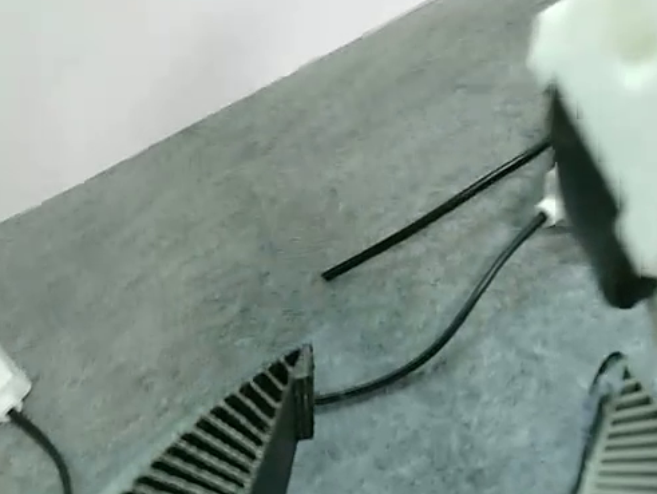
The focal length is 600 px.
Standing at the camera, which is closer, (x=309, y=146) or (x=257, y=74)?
(x=309, y=146)

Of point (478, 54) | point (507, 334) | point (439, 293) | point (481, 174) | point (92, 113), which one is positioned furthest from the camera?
point (92, 113)

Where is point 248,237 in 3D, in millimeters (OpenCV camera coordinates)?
(-42, -5, 317)

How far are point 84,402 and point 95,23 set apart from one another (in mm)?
217

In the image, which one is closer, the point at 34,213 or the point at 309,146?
the point at 309,146

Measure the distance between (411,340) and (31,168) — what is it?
11.51 inches

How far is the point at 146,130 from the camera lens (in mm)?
406

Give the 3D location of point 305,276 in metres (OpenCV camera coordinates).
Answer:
(-0.011, 0.014, 0.285)

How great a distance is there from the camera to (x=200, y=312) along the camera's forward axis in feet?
0.967

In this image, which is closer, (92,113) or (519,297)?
(519,297)

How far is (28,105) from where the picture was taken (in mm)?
378

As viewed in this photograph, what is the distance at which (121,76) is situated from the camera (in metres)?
0.382

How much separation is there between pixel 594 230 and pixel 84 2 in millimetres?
345

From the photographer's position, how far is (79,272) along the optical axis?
0.351m

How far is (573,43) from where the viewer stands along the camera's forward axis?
2.83 inches

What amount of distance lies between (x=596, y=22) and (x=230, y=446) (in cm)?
7.9

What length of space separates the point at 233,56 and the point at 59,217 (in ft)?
0.502

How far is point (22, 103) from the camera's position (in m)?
0.377

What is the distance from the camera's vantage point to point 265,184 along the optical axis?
1.120ft

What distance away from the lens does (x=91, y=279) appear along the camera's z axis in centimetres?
34.3

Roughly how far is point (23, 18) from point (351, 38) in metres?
0.195

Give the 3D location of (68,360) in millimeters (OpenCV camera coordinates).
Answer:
(-131, 57, 306)

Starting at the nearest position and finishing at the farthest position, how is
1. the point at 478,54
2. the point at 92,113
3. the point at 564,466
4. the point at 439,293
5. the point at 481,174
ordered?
1. the point at 564,466
2. the point at 439,293
3. the point at 481,174
4. the point at 478,54
5. the point at 92,113
